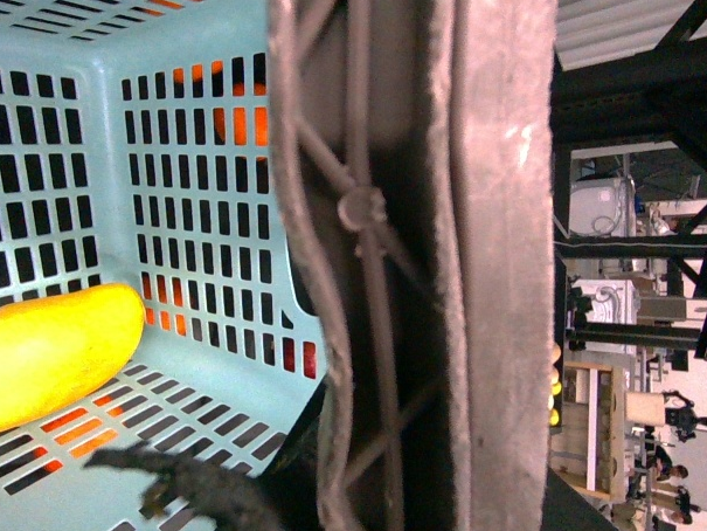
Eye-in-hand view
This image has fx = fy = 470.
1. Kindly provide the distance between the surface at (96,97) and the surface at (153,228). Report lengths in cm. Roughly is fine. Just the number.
9
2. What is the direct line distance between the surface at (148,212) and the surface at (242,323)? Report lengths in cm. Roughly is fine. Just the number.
10
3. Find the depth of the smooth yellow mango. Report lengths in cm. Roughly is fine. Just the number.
25
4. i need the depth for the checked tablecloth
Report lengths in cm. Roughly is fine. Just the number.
not in this picture
